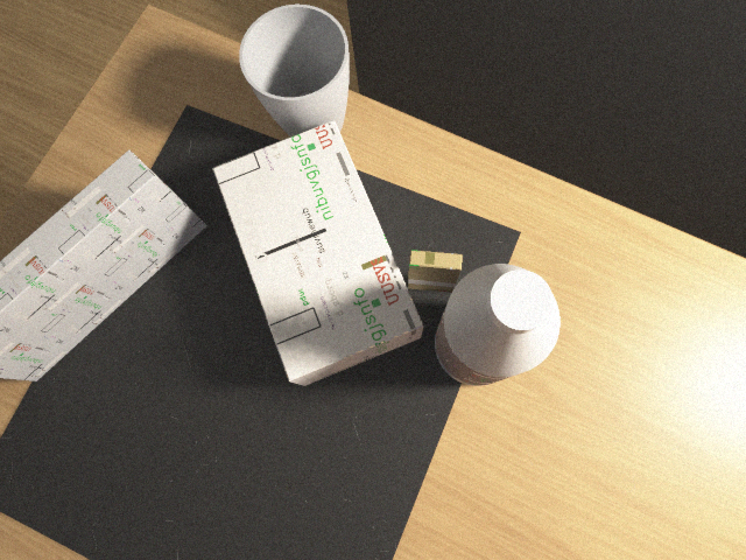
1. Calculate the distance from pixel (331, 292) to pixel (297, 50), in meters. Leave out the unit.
0.21
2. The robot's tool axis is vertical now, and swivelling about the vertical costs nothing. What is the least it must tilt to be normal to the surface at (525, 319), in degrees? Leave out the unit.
0
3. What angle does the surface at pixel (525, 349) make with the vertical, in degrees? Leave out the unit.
30
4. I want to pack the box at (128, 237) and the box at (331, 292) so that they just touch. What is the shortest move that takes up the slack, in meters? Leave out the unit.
0.03
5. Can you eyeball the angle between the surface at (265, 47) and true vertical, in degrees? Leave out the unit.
6
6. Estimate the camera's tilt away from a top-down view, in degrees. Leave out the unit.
14
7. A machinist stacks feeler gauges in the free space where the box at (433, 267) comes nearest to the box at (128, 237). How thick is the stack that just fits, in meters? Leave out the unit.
0.18
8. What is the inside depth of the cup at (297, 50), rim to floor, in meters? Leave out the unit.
0.09
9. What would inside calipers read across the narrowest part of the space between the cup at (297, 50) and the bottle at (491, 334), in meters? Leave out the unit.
0.17
